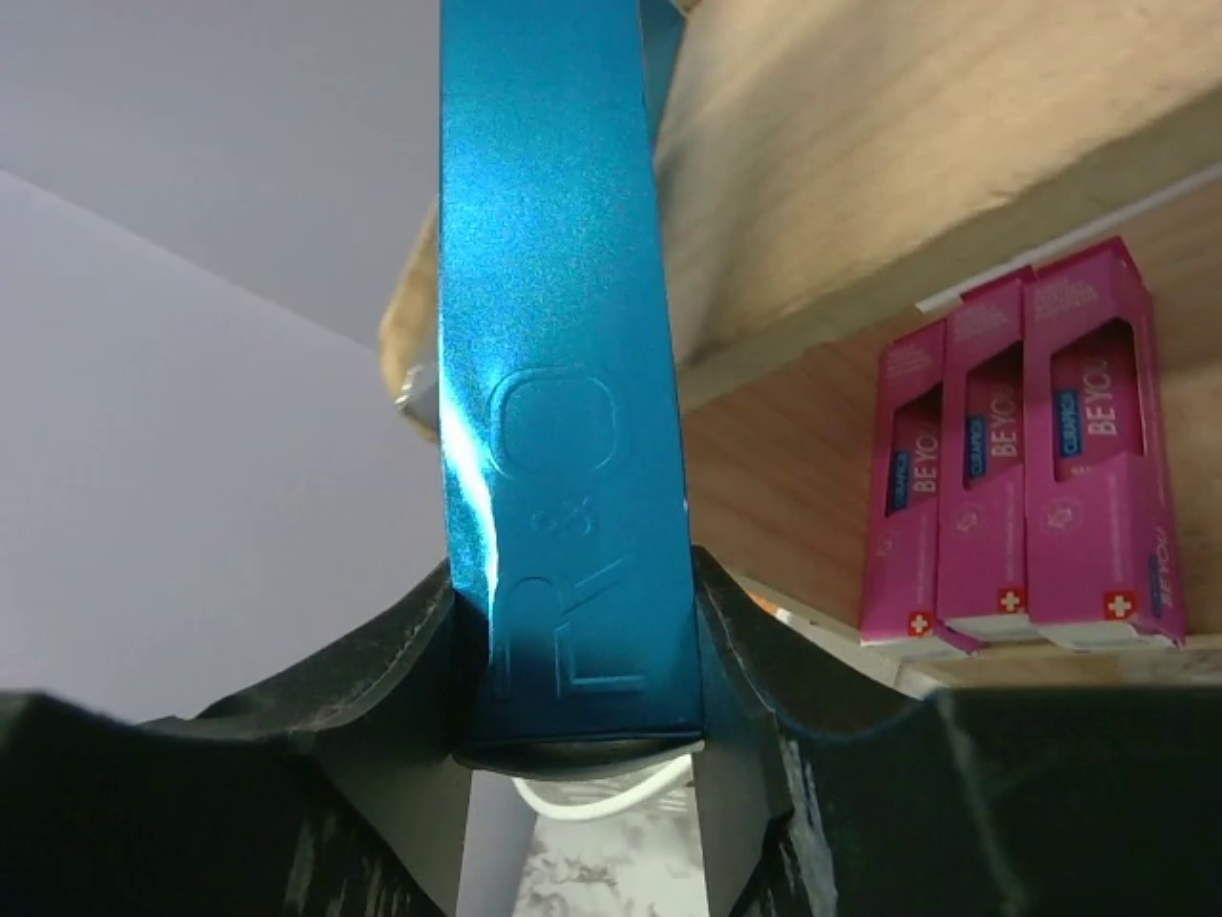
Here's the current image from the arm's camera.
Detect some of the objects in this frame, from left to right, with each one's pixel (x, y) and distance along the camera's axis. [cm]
1. pink toothpaste box: [900, 619], 31.4 cm
2. pink toothpaste box: [982, 562], 29.4 cm
3. pink toothpaste box: [1104, 570], 25.6 cm

